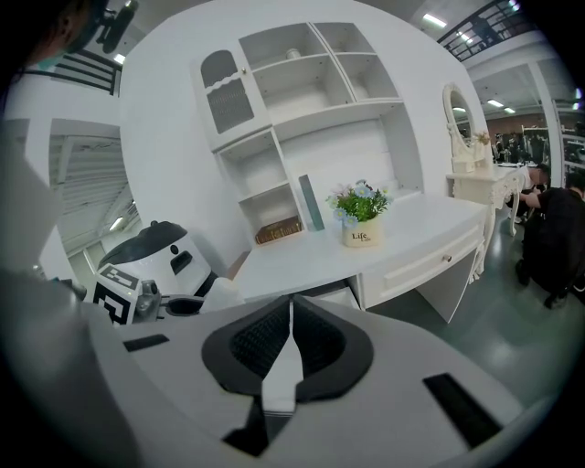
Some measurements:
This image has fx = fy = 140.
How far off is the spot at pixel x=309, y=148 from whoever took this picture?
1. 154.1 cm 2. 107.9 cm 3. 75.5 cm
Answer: 3.
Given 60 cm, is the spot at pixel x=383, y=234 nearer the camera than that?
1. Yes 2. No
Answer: 1.
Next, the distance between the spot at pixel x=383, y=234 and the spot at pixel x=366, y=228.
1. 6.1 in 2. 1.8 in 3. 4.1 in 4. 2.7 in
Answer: 4.
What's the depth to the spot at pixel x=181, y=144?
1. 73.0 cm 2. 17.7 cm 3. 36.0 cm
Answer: 1.
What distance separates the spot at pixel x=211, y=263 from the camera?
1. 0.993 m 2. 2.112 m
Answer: 1.
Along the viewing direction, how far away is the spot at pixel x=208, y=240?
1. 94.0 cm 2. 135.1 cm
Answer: 1.
